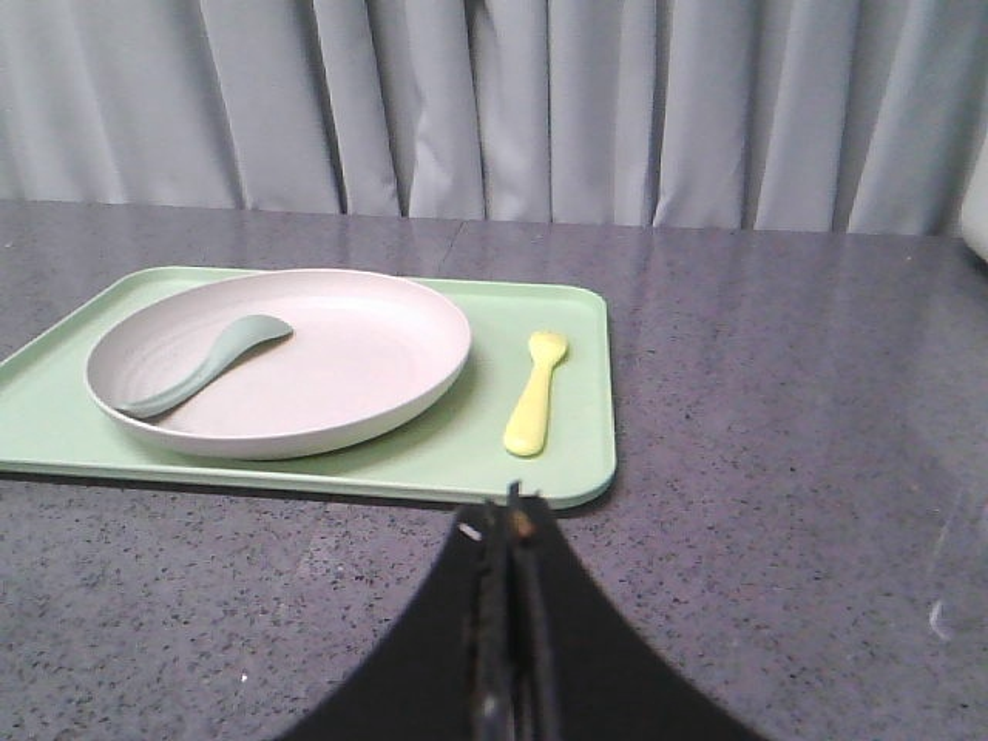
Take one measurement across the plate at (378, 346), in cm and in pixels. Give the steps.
Physical span ≈ 21.3 cm
Edge pixels: (88, 389), (469, 341)
Span in pixels = √((469 − 88)² + (389 − 341)²) = 384 px
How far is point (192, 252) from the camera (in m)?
0.689
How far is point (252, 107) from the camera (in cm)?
75.3
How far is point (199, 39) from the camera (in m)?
0.733
